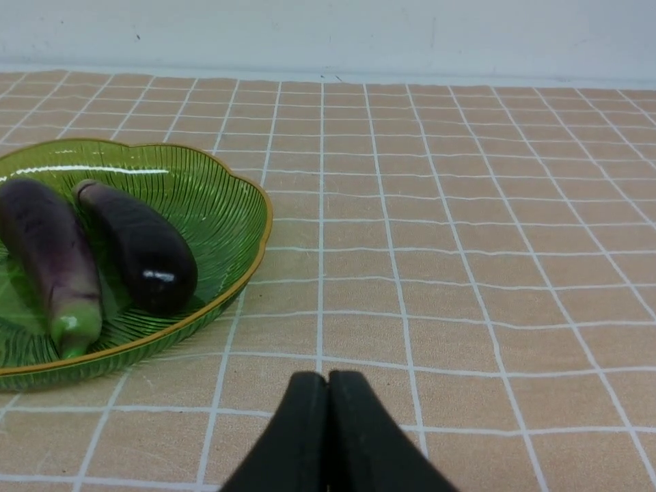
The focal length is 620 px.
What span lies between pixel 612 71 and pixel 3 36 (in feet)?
2.40

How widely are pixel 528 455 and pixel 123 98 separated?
1.840 ft

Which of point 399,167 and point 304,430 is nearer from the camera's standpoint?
point 304,430

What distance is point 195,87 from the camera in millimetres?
709

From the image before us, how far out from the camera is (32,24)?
0.73 m

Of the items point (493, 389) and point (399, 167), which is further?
point (399, 167)

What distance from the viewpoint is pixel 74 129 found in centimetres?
59.6

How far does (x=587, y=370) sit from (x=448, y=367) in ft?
0.24

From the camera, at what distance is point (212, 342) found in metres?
0.33

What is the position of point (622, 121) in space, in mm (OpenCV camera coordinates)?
(300, -127, 649)

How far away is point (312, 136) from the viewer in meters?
0.60

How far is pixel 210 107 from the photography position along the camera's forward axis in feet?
2.16

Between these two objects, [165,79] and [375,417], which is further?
[165,79]

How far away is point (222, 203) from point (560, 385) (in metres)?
0.24

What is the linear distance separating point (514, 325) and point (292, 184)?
223mm

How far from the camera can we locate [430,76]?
0.76 m

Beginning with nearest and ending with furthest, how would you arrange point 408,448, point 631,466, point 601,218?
1. point 408,448
2. point 631,466
3. point 601,218

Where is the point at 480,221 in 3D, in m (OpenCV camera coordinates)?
(0.113, -0.019, 0.468)

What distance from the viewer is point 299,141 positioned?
588mm

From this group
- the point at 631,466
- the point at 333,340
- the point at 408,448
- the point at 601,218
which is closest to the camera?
the point at 408,448

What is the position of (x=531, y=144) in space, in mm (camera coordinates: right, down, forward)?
(192, -96, 595)

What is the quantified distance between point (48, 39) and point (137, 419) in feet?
2.04

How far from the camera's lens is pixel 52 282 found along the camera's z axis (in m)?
0.33
